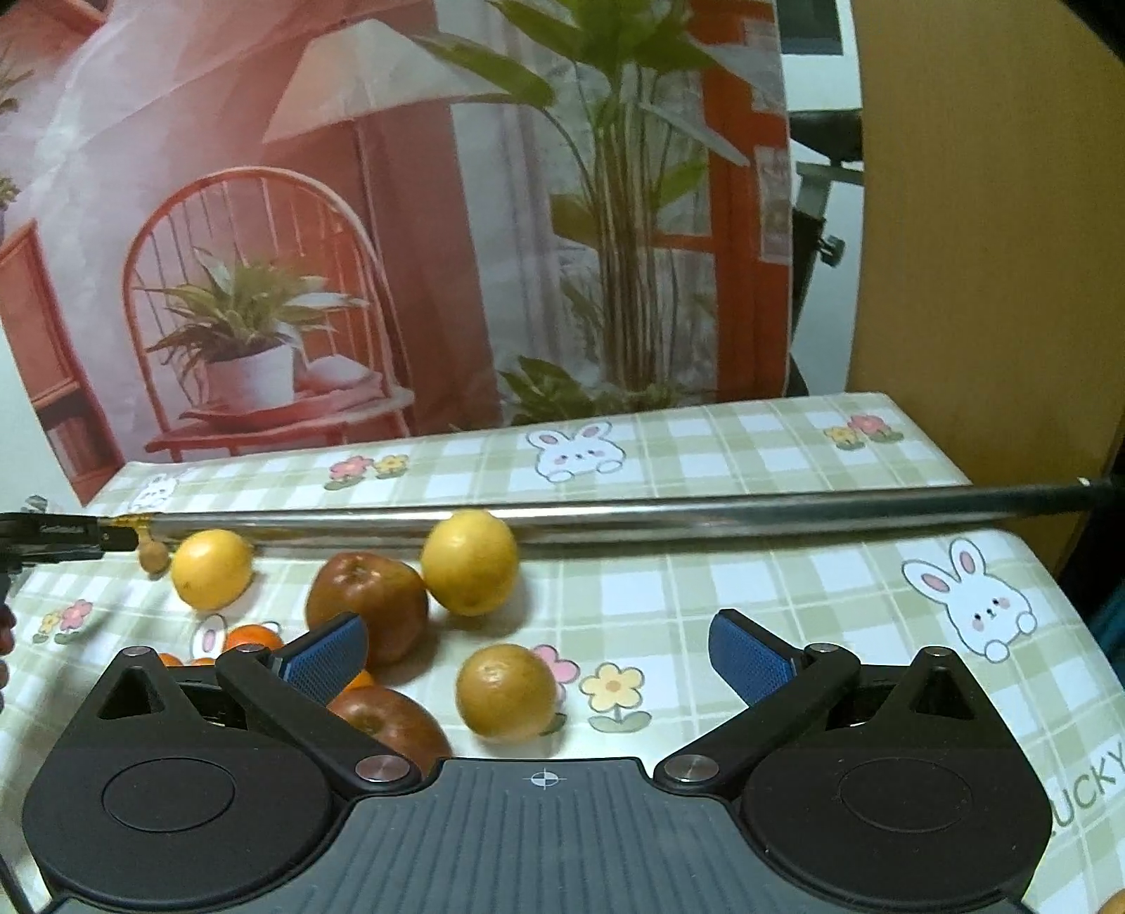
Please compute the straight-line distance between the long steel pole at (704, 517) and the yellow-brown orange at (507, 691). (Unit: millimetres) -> They're about 164 millimetres apart.
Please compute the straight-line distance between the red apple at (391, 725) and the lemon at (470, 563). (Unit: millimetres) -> They're about 105 millimetres apart.
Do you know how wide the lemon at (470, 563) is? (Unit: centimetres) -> Best guess: 5.7 centimetres.
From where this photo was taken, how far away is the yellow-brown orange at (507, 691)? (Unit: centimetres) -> I'd estimate 21.2 centimetres.
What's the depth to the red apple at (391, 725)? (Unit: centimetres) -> I'd estimate 18.7 centimetres.
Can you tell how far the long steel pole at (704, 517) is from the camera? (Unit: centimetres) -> Its depth is about 30.8 centimetres.
